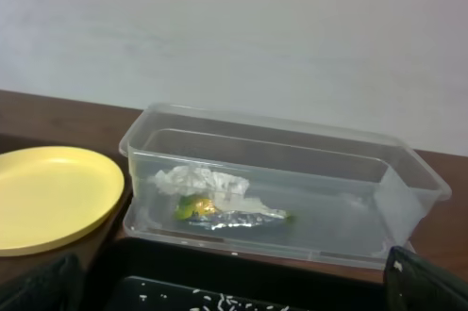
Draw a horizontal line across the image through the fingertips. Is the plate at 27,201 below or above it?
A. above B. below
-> A
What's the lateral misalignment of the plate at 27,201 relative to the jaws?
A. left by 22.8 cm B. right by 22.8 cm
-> A
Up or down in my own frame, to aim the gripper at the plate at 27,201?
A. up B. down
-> B
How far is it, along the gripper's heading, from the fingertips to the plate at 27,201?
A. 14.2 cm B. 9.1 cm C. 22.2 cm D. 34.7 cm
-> C
